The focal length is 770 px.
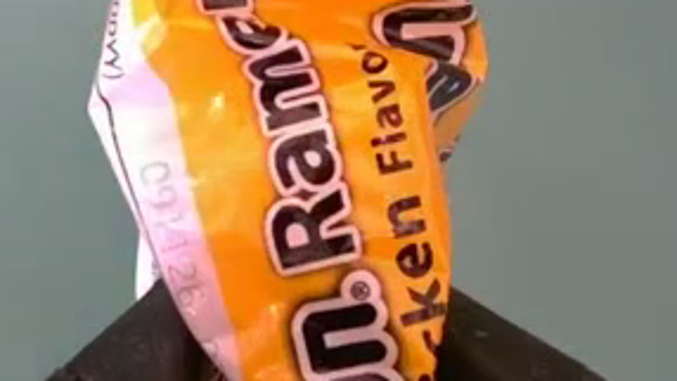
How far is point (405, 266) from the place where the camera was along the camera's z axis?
0.081m

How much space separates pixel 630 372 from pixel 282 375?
9.44 inches

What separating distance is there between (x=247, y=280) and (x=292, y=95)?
0.065 feet

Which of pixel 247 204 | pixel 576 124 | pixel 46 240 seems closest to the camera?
pixel 247 204

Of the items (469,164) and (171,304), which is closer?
(171,304)

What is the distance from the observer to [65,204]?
226 millimetres

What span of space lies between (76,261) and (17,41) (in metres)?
0.069

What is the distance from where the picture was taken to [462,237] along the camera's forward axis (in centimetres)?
26.7

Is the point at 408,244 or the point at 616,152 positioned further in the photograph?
the point at 616,152

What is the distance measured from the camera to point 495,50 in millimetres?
267

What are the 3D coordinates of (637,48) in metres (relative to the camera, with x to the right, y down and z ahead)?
(0.103, -0.050, 0.284)

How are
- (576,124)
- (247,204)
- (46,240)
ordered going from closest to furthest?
(247,204)
(46,240)
(576,124)

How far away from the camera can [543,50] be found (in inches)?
10.73

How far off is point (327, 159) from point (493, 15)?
0.661 ft

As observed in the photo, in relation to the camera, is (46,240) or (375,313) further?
(46,240)

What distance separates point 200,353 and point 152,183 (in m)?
0.022

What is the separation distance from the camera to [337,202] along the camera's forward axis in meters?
0.080

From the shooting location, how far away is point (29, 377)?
22.5cm

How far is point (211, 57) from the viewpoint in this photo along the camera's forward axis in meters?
0.082

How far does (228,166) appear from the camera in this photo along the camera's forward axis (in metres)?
0.080

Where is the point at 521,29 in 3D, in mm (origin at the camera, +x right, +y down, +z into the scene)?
(61, -55, 270)

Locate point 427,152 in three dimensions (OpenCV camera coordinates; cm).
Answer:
(0.9, -0.4, 8.4)
